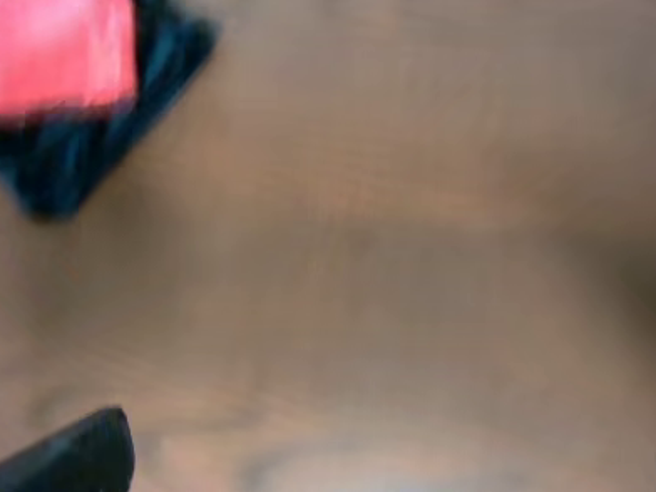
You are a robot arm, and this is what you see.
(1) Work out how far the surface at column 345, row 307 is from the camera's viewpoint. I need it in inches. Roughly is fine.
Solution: 17
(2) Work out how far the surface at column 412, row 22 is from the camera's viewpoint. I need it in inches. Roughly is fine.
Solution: 21
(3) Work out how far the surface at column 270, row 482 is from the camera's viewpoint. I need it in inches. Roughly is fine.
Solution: 16
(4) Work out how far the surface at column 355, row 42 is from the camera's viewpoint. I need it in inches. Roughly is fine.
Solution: 22
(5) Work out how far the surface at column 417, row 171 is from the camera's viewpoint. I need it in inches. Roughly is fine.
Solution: 18
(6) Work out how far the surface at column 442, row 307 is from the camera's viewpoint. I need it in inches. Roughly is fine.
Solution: 16
